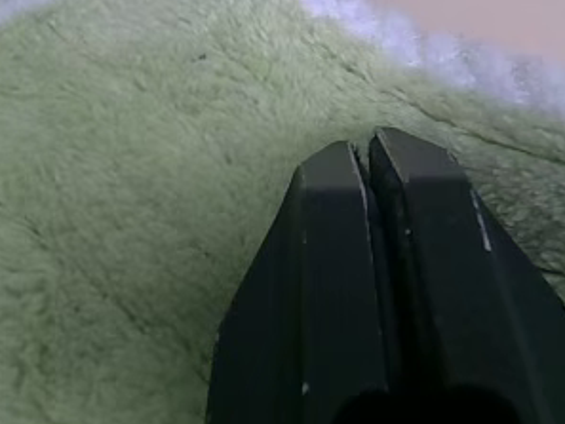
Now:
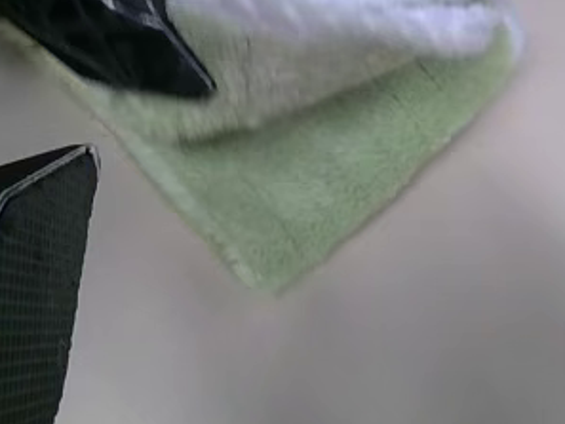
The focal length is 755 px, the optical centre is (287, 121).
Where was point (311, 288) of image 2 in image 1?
out of view
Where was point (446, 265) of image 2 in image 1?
out of view
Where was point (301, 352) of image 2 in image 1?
out of view
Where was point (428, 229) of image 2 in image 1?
out of view
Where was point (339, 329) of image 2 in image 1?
out of view
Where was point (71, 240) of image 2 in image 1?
on the gripper
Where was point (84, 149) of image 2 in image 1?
on the gripper
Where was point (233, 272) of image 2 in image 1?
out of view
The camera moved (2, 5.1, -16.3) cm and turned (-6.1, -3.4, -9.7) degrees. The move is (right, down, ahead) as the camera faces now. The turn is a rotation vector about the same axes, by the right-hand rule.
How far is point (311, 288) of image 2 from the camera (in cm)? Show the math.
Match in image 1: out of view, so can't triangulate
Depth ≈ 19.9 cm
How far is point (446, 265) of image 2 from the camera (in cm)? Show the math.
Match in image 1: out of view, so can't triangulate
Depth ≈ 20.6 cm
